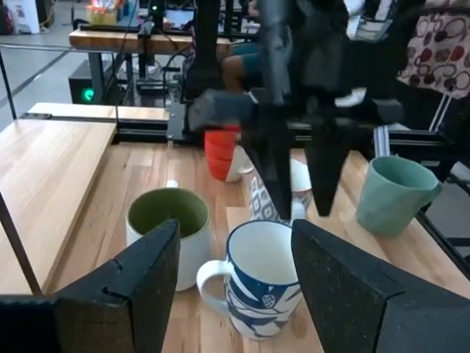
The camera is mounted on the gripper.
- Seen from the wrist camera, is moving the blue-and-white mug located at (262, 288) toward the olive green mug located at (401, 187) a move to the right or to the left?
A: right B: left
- A
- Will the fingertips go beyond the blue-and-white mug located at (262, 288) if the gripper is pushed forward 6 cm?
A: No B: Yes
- A
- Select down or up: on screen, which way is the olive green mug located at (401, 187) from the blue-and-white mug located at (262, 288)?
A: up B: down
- A
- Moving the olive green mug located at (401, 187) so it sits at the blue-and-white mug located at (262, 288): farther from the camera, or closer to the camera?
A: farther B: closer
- B
